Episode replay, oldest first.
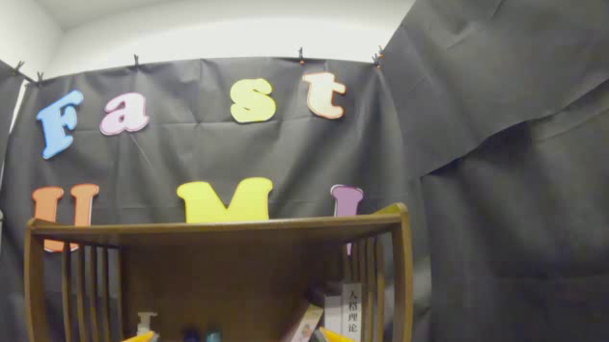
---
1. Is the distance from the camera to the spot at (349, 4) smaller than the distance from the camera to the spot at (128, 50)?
No
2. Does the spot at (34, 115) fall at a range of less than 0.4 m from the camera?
No
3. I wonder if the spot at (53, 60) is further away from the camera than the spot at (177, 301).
Yes
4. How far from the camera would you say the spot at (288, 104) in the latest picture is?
Around 1.33 m
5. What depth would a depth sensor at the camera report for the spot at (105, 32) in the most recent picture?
Around 1.90 m
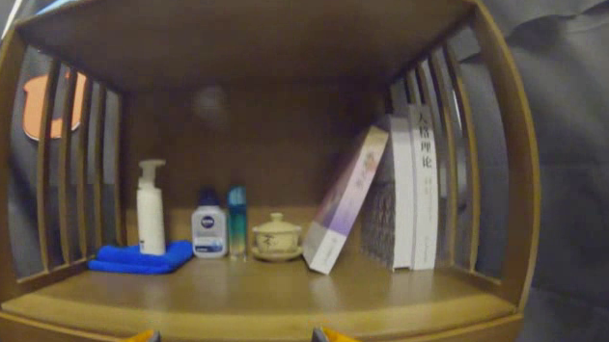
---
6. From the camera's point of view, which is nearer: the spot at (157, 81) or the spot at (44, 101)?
The spot at (44, 101)
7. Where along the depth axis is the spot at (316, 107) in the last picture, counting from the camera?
Around 0.59 m
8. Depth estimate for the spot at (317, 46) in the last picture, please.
Around 0.42 m
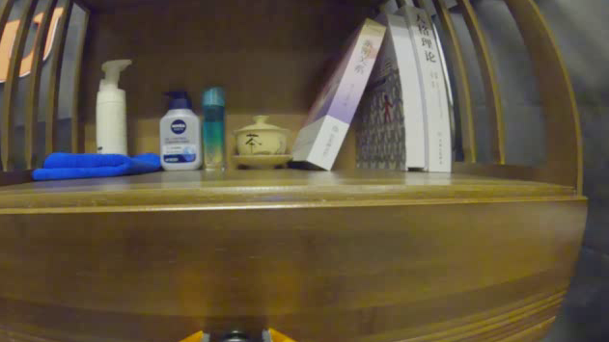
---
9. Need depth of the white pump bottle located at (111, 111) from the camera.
Around 0.36 m
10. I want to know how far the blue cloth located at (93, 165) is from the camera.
Around 0.30 m
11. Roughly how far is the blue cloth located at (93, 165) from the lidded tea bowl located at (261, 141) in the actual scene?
Around 0.22 m
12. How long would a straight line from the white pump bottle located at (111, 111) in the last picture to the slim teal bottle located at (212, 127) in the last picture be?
Around 0.15 m
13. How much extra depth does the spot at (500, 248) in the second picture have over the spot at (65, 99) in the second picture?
Around 0.41 m
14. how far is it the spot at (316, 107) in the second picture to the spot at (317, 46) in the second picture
Around 0.18 m
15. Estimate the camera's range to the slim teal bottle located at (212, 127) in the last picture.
Around 0.44 m
